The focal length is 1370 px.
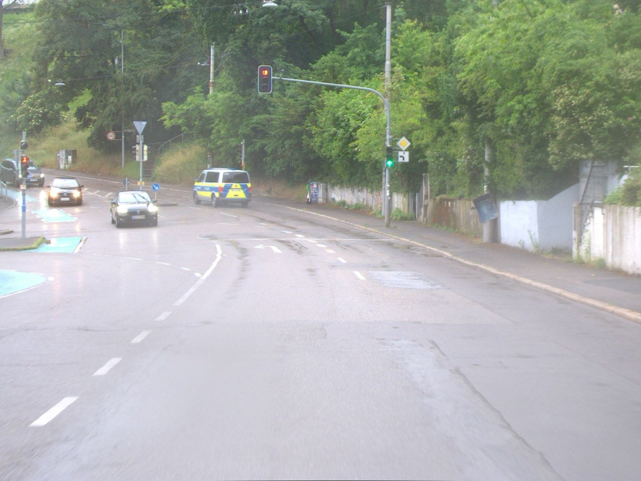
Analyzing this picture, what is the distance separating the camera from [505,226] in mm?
43802

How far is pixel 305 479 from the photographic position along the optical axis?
7779 mm

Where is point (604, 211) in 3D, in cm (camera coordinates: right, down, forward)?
(664, -68, 3205)

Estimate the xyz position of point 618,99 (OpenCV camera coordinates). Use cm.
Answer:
(738, -348, 3397)

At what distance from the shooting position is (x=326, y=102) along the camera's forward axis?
230 ft

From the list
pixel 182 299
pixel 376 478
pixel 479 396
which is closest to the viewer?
pixel 376 478

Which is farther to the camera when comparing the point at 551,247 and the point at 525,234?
the point at 525,234

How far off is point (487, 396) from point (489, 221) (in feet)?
118

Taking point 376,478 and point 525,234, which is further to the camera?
point 525,234

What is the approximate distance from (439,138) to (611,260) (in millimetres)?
24094

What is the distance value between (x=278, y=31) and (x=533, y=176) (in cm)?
3830

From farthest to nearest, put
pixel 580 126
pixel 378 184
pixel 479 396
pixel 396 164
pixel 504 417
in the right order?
pixel 378 184 → pixel 396 164 → pixel 580 126 → pixel 479 396 → pixel 504 417

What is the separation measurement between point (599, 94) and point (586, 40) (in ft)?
5.03

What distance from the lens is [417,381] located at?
40.2ft

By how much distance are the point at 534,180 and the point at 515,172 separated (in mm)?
1213

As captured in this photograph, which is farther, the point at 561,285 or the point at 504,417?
the point at 561,285

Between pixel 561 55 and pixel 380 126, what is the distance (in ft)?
87.6

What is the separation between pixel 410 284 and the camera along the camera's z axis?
26204 mm

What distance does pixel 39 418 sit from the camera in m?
10.1

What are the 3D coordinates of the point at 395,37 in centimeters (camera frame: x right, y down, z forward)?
(410, -1096, 7478)

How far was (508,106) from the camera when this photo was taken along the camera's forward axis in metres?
41.5

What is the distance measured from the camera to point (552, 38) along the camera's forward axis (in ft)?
122

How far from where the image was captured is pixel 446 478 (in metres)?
7.91
